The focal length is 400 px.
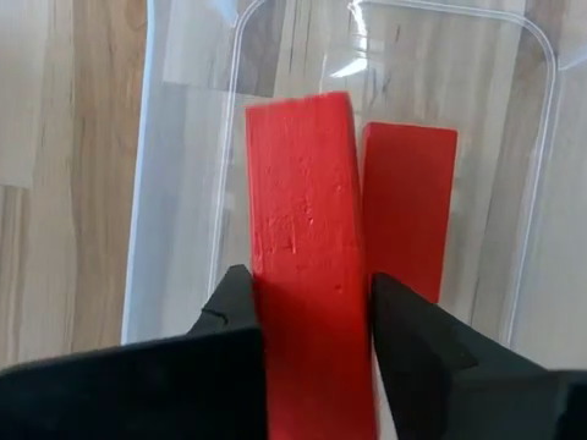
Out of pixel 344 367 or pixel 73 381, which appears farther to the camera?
pixel 344 367

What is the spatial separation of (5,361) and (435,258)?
17.1cm

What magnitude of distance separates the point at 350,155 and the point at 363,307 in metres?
0.035

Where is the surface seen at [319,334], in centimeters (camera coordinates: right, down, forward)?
(0.6, 2.5, 8.7)

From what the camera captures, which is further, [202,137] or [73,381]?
[202,137]

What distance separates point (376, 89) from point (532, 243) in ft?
0.278

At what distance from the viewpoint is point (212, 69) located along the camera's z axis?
0.150m

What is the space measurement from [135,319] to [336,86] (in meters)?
0.120

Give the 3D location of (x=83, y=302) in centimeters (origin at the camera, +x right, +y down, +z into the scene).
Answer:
(-8.2, 3.3, 16.0)

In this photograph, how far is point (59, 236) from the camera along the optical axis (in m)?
0.158

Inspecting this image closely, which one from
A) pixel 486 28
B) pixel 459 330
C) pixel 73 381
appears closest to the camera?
pixel 73 381

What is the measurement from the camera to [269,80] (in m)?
0.149

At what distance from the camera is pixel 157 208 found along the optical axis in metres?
0.155

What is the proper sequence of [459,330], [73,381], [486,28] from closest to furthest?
[73,381], [459,330], [486,28]

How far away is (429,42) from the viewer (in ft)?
0.475

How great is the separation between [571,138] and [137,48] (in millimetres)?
168

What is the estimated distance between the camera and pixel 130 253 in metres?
0.157

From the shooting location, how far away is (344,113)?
91 millimetres

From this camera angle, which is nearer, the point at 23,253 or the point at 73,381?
the point at 73,381

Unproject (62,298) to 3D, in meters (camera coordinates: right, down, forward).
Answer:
(-0.091, 0.031, 0.160)

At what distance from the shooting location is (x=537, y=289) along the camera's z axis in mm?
149

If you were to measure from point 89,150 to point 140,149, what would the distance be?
0.019m

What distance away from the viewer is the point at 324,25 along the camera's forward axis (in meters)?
0.147
